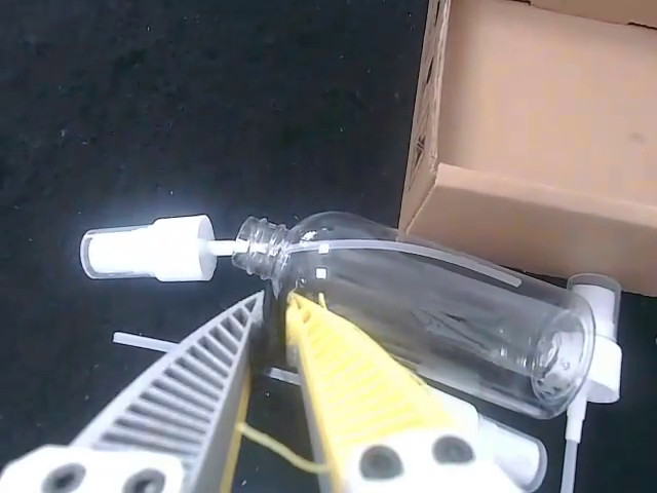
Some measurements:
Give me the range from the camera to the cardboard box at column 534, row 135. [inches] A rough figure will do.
About 9 in.
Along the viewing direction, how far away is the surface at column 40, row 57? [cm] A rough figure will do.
About 24 cm from the camera.
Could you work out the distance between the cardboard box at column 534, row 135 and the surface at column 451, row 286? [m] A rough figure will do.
Around 0.11 m, point to point.
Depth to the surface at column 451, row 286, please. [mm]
Around 149 mm.
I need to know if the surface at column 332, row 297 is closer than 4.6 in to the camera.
no
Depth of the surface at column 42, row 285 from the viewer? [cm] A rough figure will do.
Somewhere near 19 cm.
